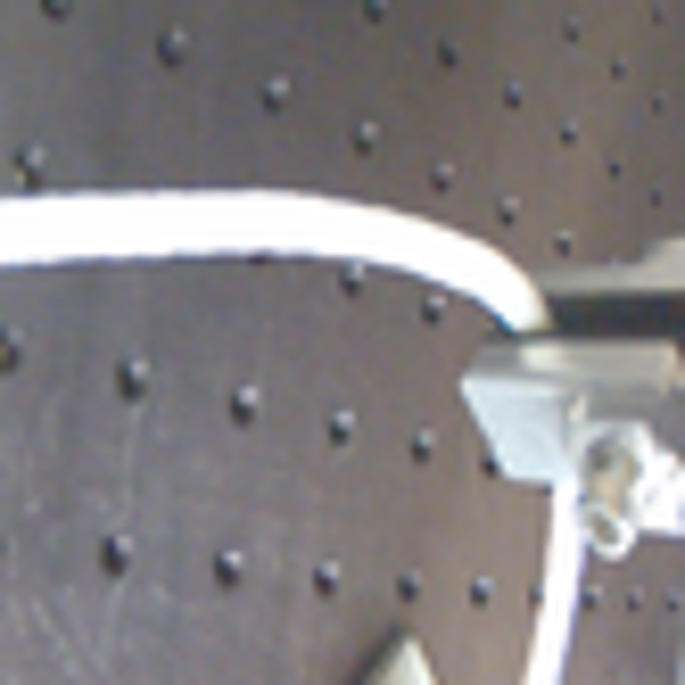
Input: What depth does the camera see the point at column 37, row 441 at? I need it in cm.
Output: 14.6cm
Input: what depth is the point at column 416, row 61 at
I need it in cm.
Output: 20.7cm
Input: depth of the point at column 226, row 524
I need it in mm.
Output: 170mm
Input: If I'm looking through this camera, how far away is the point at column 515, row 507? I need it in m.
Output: 0.224m
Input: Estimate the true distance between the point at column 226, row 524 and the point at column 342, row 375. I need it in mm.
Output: 37mm
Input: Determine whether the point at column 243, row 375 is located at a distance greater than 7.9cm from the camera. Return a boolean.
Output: true
